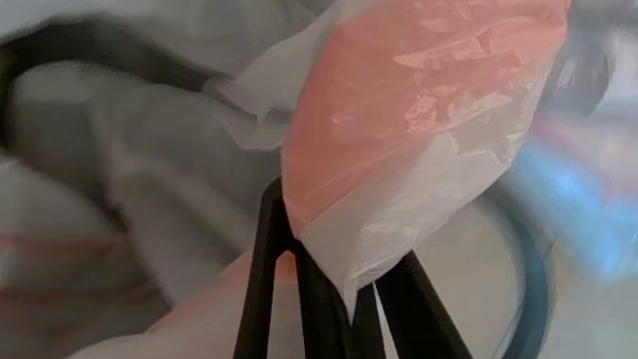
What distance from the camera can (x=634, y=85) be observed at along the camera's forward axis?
425mm

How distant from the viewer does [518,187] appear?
497mm

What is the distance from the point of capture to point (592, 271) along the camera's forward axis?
0.572 meters

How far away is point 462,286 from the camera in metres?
0.544

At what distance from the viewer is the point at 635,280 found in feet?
1.984
